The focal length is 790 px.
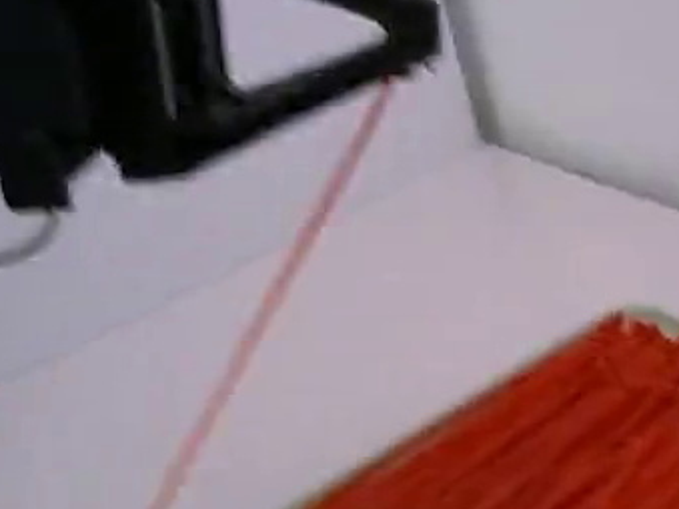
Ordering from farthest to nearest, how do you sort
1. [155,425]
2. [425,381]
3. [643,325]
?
[155,425], [425,381], [643,325]

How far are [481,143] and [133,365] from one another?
481 millimetres

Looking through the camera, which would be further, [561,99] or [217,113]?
[561,99]

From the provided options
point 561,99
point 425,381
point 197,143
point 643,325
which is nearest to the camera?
point 197,143

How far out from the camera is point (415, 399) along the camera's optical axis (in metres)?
0.57

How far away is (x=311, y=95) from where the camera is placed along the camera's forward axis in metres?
0.21

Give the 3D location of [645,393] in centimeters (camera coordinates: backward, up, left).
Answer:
(-46.6, -8.7, -19.1)

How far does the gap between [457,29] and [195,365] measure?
483mm

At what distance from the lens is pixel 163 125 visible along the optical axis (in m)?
0.20

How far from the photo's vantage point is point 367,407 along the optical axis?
1.909ft

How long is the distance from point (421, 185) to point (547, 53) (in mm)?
209

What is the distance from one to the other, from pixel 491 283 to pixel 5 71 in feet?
1.76

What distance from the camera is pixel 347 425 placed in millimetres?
571

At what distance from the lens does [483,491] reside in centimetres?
45.4

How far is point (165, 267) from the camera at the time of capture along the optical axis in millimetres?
849

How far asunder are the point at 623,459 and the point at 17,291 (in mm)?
605

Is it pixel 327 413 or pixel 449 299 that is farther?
pixel 449 299

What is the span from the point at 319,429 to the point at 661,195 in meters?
0.40

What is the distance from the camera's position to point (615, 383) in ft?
1.59

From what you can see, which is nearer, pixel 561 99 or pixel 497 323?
pixel 497 323

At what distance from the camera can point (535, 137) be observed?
34.65 inches

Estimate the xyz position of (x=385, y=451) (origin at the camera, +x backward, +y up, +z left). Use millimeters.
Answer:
(-517, -131, -31)

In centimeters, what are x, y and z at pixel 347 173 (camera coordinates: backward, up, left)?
(-89.3, 9.0, -1.1)
